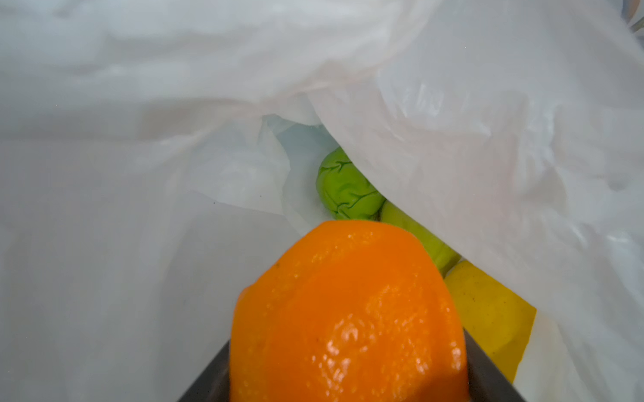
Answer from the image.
Depth to the orange at (347, 328), please. Tell me briefly.
Answer: Maybe 76 millimeters.
I'm trying to figure out how much farther back the spot at pixel (128, 388) is than the spot at pixel (306, 318). Any idea? Tell me briefly.
Answer: It's 146 millimeters farther away.
Distance of the spot at pixel (373, 288) from the lens? Tell me briefly.
Answer: 81 millimeters.
